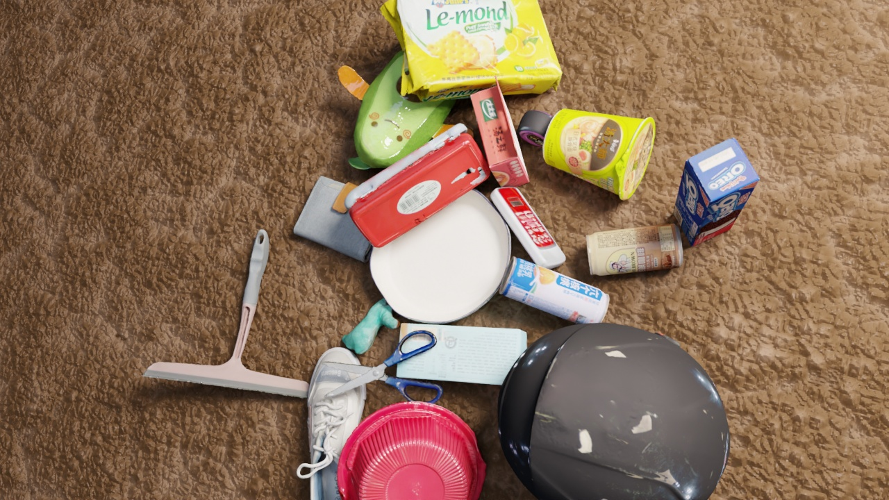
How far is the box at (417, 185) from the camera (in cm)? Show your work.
Edge pixels: (356, 225), (479, 148)
Real span: about 20.5 cm
Span in pixels = sqrt((479 - 356)^2 + (225 - 148)^2) = 145 px
Focal length: about 640 px
Distance = focal length * real span / span in pixels = 640 * 20.5 / 145 = 90.5 cm
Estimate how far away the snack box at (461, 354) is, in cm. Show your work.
Edge pixels: (400, 339), (527, 346)
Real span: about 17.3 cm
Span in pixels = sqrt((527 - 400)^2 + (346 - 339)^2) = 127 px
Distance = focal length * real span / span in pixels = 640 * 17.3 / 127 = 87.2 cm
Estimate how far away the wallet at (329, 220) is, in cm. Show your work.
Edge pixels: (297, 218), (371, 248)
Real span: about 12.2 cm
Span in pixels = sqrt((371 - 297)^2 + (248 - 218)^2) = 80 px
Distance = focal length * real span / span in pixels = 640 * 12.2 / 80 = 97.6 cm
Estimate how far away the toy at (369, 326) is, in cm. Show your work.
Edge pixels: (346, 346), (392, 309)
Real span: about 8.5 cm
Span in pixels = sqrt((392 - 346)^2 + (346 - 309)^2) = 59 px
Distance = focal length * real span / span in pixels = 640 * 8.5 / 59 = 92.2 cm
